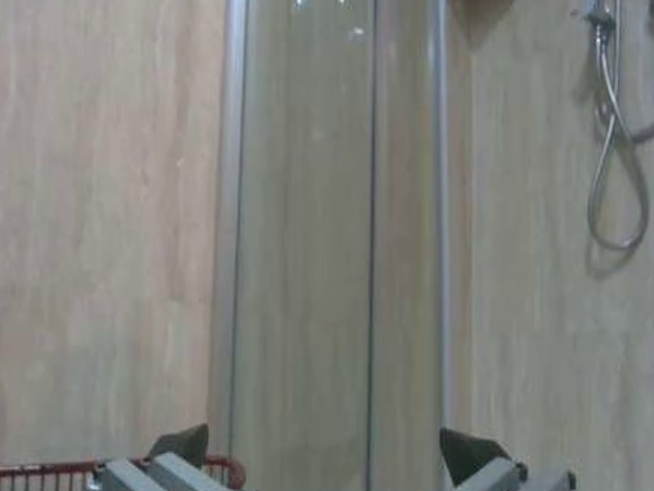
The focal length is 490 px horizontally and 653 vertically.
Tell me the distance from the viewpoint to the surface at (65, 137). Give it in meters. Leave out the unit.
0.762
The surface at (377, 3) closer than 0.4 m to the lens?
No.
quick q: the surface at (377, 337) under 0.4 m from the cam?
No.
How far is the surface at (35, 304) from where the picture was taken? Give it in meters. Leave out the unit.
0.712
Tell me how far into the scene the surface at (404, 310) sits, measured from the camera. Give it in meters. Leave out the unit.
0.622
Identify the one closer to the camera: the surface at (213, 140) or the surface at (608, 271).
surface at (213, 140)
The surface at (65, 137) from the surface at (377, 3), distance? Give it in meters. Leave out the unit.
0.506
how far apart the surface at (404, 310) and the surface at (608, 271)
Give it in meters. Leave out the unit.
0.820
